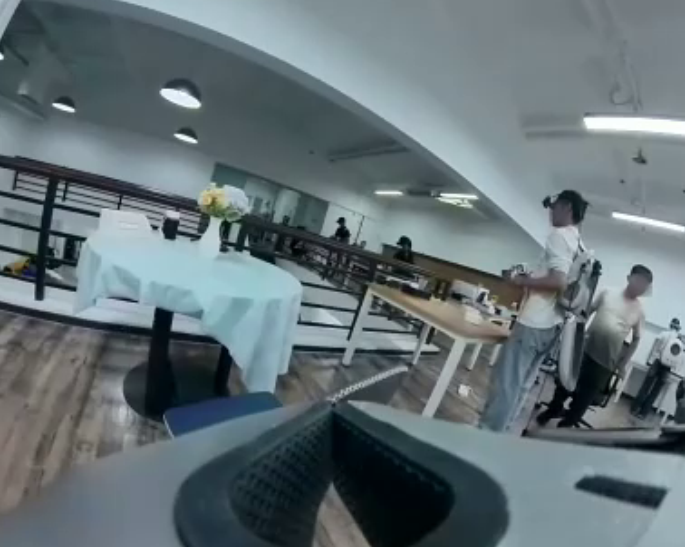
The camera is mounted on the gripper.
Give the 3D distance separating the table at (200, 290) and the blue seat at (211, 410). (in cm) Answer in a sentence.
The segment joining the table at (200, 290) and the blue seat at (211, 410) has a length of 36.9 cm.

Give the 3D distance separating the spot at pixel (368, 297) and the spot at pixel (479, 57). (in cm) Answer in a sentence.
The segment joining the spot at pixel (368, 297) and the spot at pixel (479, 57) has a length of 307.8 cm.

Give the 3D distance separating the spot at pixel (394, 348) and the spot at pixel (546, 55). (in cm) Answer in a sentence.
The segment joining the spot at pixel (394, 348) and the spot at pixel (546, 55) has a length of 362.3 cm.

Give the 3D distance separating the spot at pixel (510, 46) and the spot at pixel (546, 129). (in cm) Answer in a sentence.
The segment joining the spot at pixel (510, 46) and the spot at pixel (546, 129) has a length of 159.7 cm.

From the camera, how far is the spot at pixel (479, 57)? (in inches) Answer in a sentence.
The spot at pixel (479, 57) has a depth from the camera of 99.6 in.

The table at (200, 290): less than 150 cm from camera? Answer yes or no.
Yes

